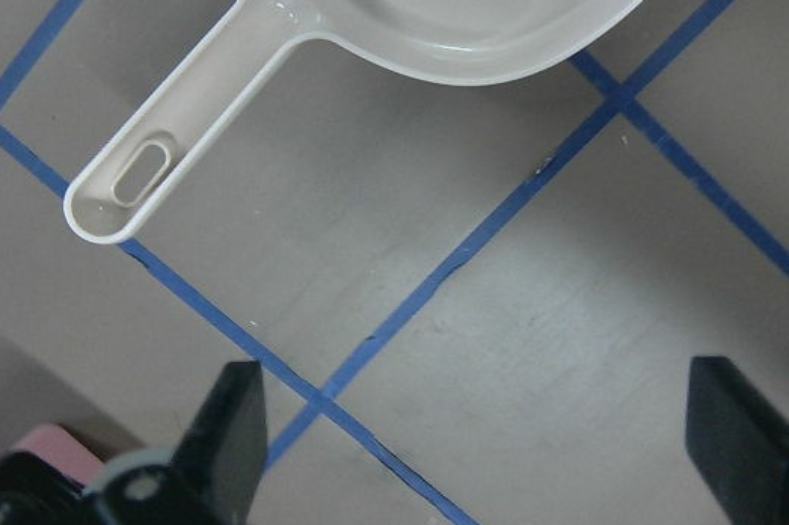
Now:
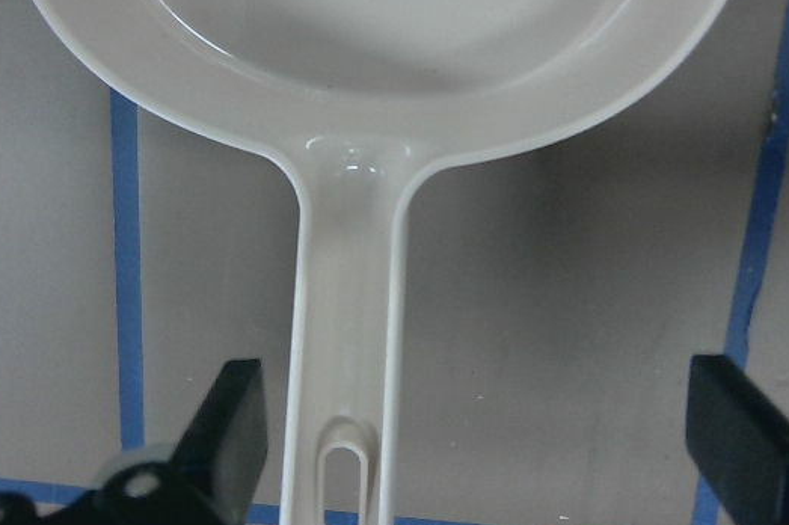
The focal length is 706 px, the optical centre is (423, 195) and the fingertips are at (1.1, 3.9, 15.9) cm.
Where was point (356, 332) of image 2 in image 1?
[217, 92]
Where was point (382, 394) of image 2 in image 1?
[201, 135]
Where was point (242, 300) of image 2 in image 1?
[153, 42]
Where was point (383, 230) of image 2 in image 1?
[272, 49]
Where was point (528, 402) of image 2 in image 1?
[284, 236]
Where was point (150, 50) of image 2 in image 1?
out of view
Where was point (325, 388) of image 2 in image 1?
[171, 111]
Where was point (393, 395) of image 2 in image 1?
[213, 141]
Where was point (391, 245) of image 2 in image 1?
[270, 59]
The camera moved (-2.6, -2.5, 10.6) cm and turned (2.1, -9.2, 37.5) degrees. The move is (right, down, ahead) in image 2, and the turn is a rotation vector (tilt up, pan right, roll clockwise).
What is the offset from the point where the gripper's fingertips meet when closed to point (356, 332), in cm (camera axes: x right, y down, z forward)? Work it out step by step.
In image 1: (217, 92)
Lens distortion: small
Corrected for the turn = (217, 92) rotated by (-2.1, 9.2, -37.5) degrees = (317, 226)
Parallax in y = 226 - 332 = -106 px
Pixels from centre = 226 - 195 = 31 px
Depth = (focal length * move down - pixels from centre * move ahead) / parallax = (706 * (-2.5) - 31 * 10.6) / (-106) = (-1765 - 328.6) / (-106) = -2093.6 / (-106) = 19.8 cm
Right of the camera = (x - centre x) * depth / focal length = (356 - 423) * 19.8 / 706 = -1.9 cm
Down from the camera = (y - centre y) * depth / focal length = (332 - 195) * 19.8 / 706 = 3.8 cm
Offset = (right, down, depth) - fingertips = (-1.9, 3.8, 19.8) - (1.1, 3.9, 15.9) = (-3.0, -0.1, 3.9) cm
Between the fingers? no
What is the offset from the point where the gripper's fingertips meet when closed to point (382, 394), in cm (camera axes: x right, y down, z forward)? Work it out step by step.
In image 1: (201, 135)
Lens distortion: small
Corrected for the turn = (201, 135) rotated by (-2.1, 9.2, -37.5) degrees = (330, 268)
Parallax in y = 268 - 394 = -126 px
Pixels from centre = 268 - 195 = 73 px
Depth = (focal length * move down - pixels from centre * move ahead) / parallax = (706 * (-2.5) - 73 * 10.6) / (-126) = (-1765 - 773.8) / (-126) = -2538.8 / (-126) = 20.1 cm
Right of the camera = (x - centre x) * depth / focal length = (382 - 423) * 20.1 / 706 = -1.2 cm
Down from the camera = (y - centre y) * depth / focal length = (394 - 195) * 20.1 / 706 = 5.7 cm
Offset = (right, down, depth) - fingertips = (-1.2, 5.7, 20.1) - (1.1, 3.9, 15.9) = (-2.3, 1.8, 4.2) cm
Between the fingers? no
